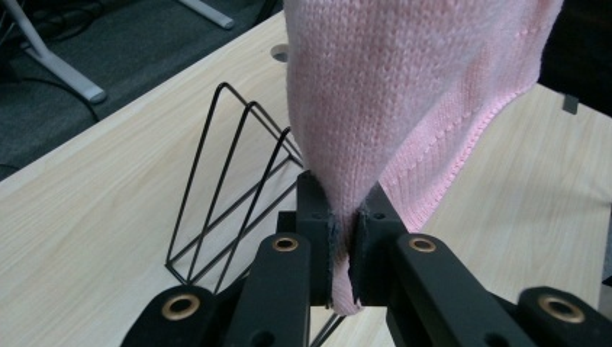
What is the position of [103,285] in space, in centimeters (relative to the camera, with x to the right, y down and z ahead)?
(-19.3, 10.7, 29.6)

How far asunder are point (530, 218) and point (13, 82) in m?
1.748

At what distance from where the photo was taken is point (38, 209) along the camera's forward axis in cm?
32.8

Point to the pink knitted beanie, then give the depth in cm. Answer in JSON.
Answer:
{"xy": [403, 93], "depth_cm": 7.6}

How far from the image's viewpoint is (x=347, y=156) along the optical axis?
0.283 ft

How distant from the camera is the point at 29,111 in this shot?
121.7 cm

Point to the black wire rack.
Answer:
(231, 180)

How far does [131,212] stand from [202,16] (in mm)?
1608

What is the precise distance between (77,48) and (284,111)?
4.776 ft

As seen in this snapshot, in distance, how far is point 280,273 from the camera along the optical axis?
6.4 centimetres

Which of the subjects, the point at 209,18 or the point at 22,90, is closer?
the point at 22,90

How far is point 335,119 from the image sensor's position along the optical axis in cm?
8.3

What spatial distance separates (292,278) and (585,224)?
0.497 metres

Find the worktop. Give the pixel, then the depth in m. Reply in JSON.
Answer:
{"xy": [86, 218], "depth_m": 0.329}

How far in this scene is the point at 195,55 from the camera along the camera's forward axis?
1.468 metres

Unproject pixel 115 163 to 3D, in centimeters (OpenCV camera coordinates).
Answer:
(-22.7, -1.2, 36.9)

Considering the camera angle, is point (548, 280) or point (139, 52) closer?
point (548, 280)

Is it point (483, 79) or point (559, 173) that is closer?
point (483, 79)

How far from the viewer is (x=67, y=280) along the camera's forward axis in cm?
29.5

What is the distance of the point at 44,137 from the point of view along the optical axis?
45.91 inches
